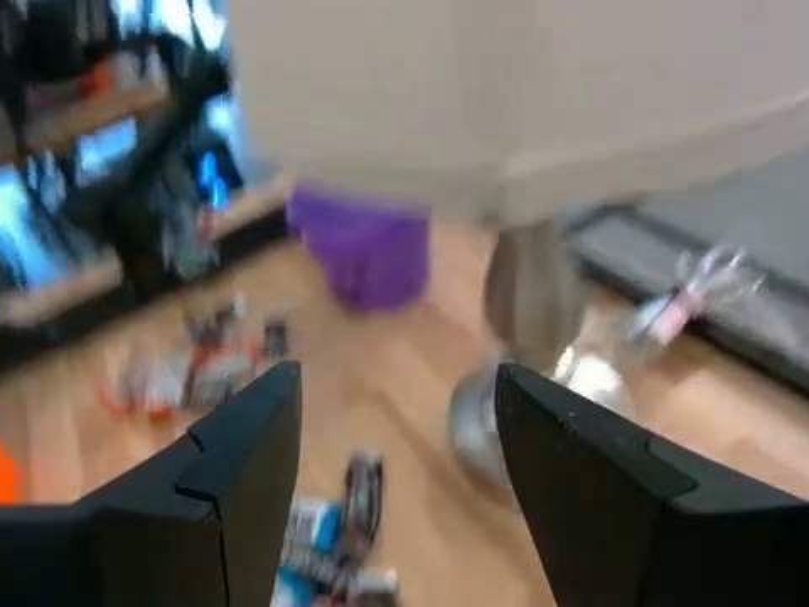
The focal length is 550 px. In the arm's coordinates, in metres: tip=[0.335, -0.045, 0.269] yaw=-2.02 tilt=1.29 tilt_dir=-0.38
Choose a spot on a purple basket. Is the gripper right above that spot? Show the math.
Purple basket: pixel (361, 247)
Where the gripper would land: below the image
Offset right in the image ≈ -0.056 m
Offset up in the image ≈ 0.354 m
Image right, in the arm's axes = (cos(yaw), sin(yaw)) = (cos(-2.02), sin(-2.02)) = (-0.434, -0.901)
Image up, in the arm's axes = (-sin(yaw), cos(yaw)) = (0.901, -0.434)
Move = offset right × image right + offset up × image up = -0.056 × (-0.434, -0.901) + 0.354 × (0.901, -0.434) = (0.343, -0.103) m
New position = tip + move = (0.335, -0.045) + (0.343, -0.103) = (0.678, -0.148) m
Length of the move = √(0.343² + (-0.103)²) = 0.358 m
Lined up (within 0.02 m)? 0.358 ≥ 0.02, so no
